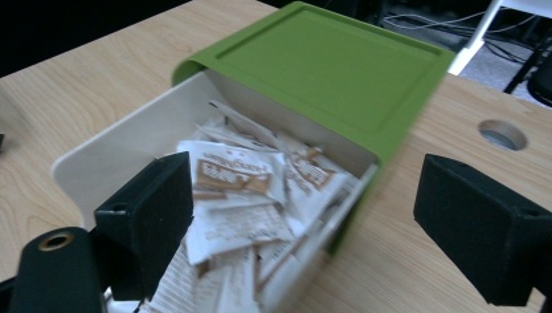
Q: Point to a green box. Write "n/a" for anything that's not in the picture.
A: (339, 57)
